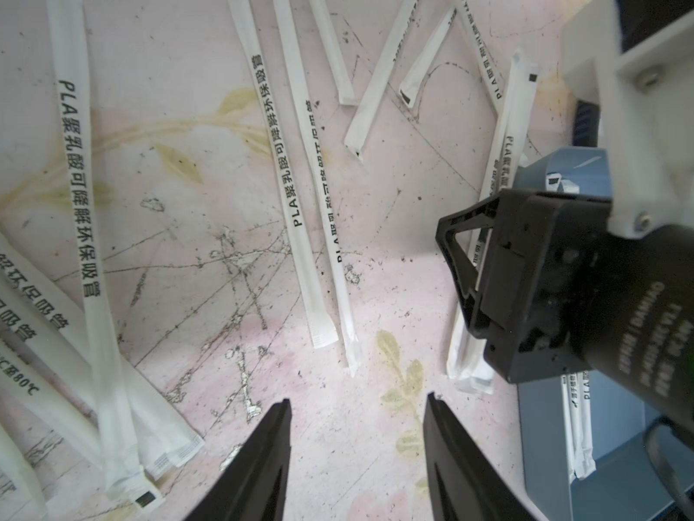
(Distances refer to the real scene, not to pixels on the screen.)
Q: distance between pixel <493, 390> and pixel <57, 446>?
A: 0.258 m
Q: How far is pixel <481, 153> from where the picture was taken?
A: 0.222 m
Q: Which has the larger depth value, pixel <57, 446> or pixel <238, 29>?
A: Pixel <238, 29>
